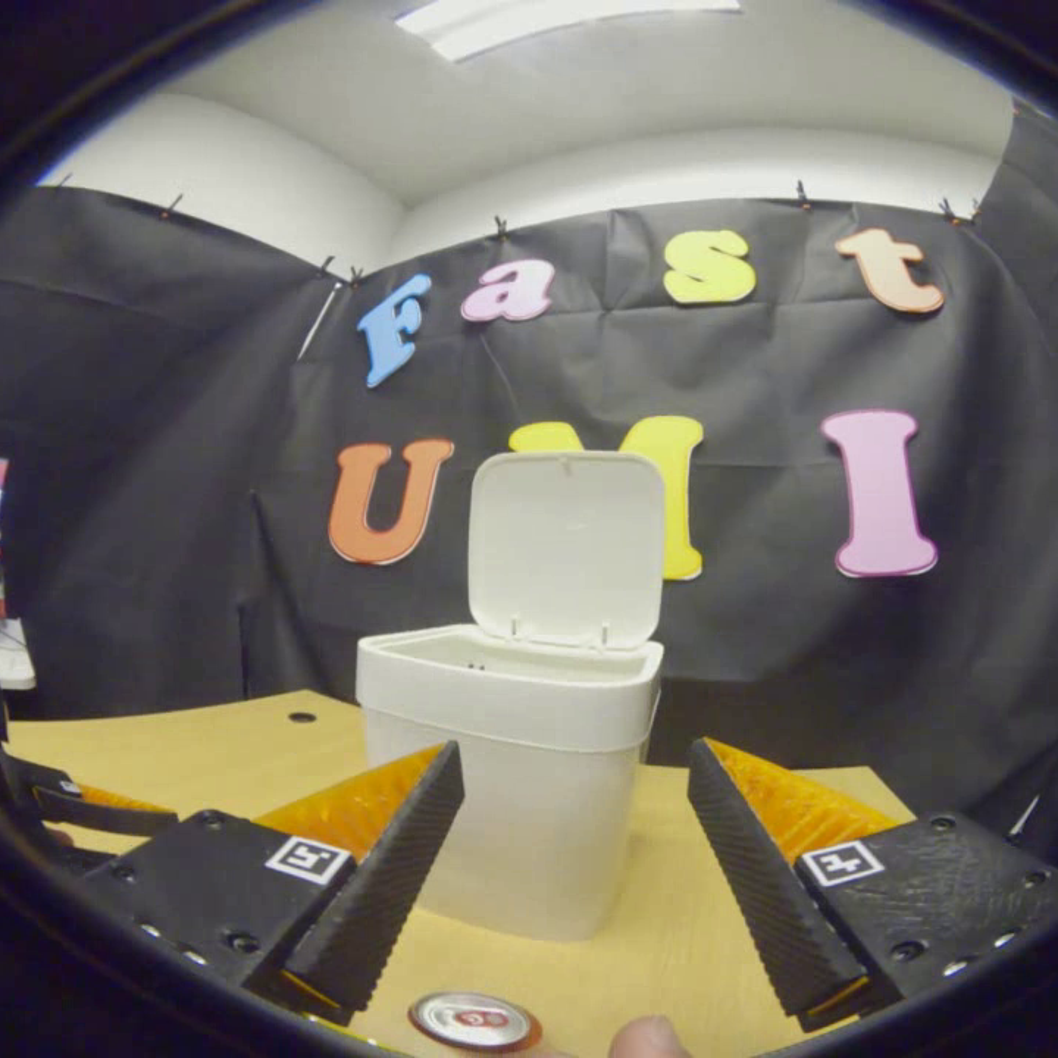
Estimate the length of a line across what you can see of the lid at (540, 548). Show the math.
Real size: about 19.1 cm
Edge pixels: (469, 546), (661, 552)
Apparent size = sqrt((661 - 469)^2 + (552 - 546)^2) = 192 px
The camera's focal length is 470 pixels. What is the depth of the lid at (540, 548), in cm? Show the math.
Depth = focal length * real size / apparent size = 470 * 19.1 / 192 = 46.8 cm
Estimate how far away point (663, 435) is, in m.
0.767
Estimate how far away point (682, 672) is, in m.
0.692
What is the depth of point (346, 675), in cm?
90.1
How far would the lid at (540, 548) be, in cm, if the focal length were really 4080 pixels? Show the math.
Depth = focal length * real size / apparent size = 4080 * 19.1 / 192 = 405.9 cm
